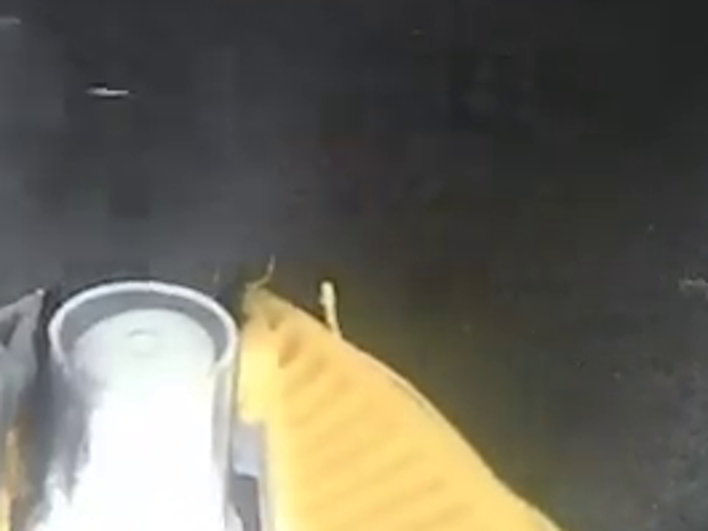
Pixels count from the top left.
Input: Depth comparison between the spot at (557, 310) and the spot at (324, 60): which is farther?
Output: The spot at (557, 310)
Input: Depth to the spot at (589, 9), please.
Output: Approx. 15.6 cm
Input: Judging from the image, how far is the spot at (479, 100) from the spot at (589, 9)?
Output: Approx. 1.8 cm
Input: What's the range from the camera to the spot at (354, 326)?
Output: Approx. 17.7 cm
Input: How far is the spot at (479, 100) from me, looking through this camera?
Output: Approx. 16.1 cm
Input: Find the distance between the spot at (12, 196) and the camera.
Output: Approx. 16.1 cm
Input: distance camera the spot at (613, 182)
Output: Approx. 17.0 cm
